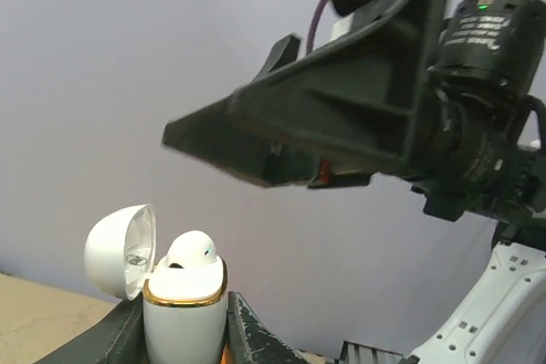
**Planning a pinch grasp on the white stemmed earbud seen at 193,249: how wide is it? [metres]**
The white stemmed earbud seen at 193,249: about 0.014m.

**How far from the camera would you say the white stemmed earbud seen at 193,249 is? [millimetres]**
Estimated at 130mm.

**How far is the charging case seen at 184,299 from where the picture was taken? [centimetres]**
The charging case seen at 184,299 sits about 11.1cm away.

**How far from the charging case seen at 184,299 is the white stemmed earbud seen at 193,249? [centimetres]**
That's roughly 2.2cm.

